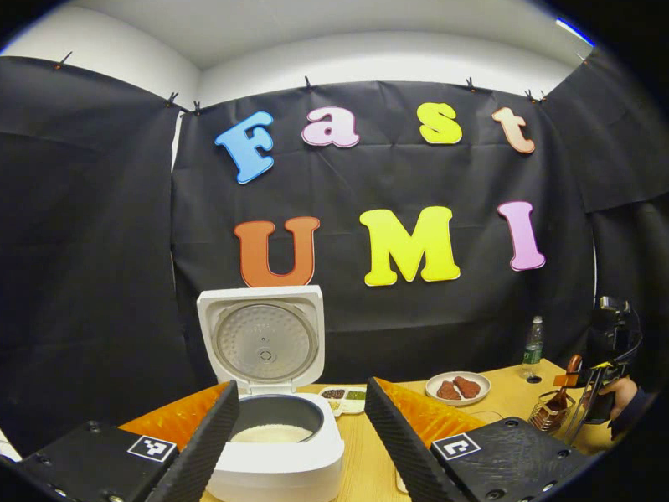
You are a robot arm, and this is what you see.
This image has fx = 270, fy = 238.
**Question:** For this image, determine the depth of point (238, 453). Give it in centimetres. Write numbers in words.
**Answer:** Twenty-two centimetres

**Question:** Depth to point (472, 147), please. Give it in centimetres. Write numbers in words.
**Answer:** Ninety-one centimetres

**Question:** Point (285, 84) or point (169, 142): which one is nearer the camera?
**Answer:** Point (169, 142)

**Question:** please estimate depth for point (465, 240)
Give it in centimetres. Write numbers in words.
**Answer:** Eighty-seven centimetres

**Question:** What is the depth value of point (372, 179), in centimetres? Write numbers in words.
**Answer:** Ninety-three centimetres

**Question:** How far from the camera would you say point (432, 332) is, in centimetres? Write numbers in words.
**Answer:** Eighty-two centimetres

